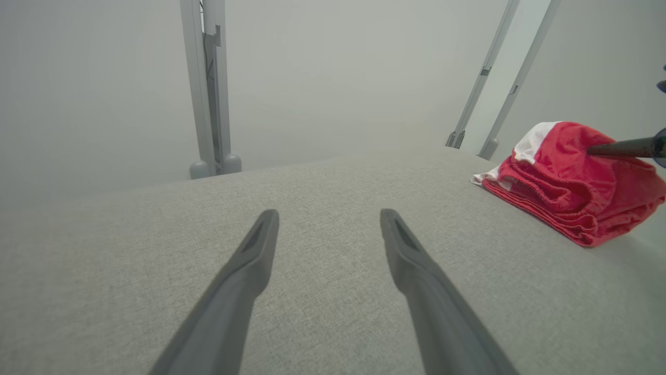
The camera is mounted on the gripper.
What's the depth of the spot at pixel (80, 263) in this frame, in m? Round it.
0.16 meters
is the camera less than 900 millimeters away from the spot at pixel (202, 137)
yes
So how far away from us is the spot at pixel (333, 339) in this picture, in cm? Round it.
15 centimeters
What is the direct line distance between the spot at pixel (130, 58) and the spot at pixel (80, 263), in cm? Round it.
41 centimeters
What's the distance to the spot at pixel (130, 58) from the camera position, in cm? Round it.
41 centimeters
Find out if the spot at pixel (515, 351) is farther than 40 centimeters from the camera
no
